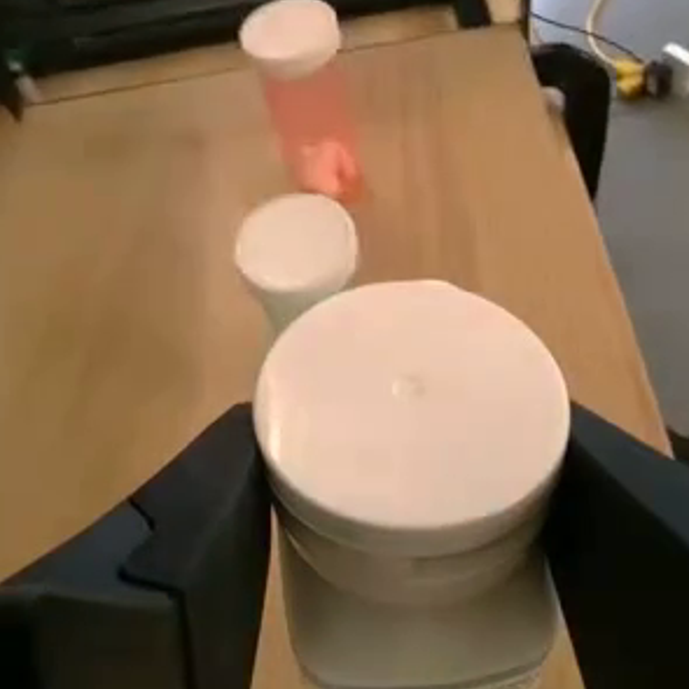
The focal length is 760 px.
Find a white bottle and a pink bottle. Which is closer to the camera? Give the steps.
White bottle: at (414, 409), depth ≈ 9.1 cm
Pink bottle: at (288, 31), depth ≈ 20.4 cm
Depths: 9.1 < 20.4
Answer: white bottle
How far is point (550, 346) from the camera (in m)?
0.213
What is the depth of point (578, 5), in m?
1.844
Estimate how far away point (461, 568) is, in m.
0.087
